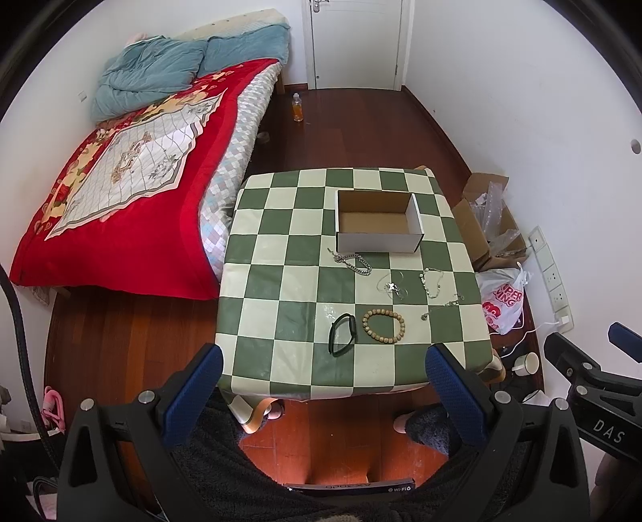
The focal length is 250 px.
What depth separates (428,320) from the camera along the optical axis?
44.9 centimetres

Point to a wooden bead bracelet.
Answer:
[382,326]

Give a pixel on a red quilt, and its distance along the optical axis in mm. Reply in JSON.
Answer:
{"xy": [120, 192], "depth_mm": 638}

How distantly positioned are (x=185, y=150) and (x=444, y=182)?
4.334ft

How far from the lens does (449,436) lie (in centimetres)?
40.0

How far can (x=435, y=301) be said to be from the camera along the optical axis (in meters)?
0.466

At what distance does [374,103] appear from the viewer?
68.30 inches

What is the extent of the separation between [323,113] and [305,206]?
4.951 ft

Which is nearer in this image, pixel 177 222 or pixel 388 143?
pixel 177 222

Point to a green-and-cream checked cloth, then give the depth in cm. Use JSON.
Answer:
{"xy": [280, 297], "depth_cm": 48.4}

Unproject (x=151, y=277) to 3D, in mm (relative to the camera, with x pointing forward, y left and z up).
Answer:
(667, 560, -16)

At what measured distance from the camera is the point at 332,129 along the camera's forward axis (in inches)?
59.52

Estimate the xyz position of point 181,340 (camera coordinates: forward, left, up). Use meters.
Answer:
(0.874, 0.585, -0.280)

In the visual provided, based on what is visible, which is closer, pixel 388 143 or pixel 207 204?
pixel 207 204

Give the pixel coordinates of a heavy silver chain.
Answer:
(355,263)

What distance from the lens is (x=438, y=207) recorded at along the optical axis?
58.2 cm

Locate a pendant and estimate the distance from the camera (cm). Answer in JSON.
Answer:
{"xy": [391, 286], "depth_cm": 48.4}

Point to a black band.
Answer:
(341, 334)

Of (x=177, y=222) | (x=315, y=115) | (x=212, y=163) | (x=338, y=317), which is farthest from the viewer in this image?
(x=315, y=115)

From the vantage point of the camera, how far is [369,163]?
1.319 m

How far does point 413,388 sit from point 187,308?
36.16 inches

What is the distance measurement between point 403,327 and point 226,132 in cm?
84.1

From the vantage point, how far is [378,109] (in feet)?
5.499
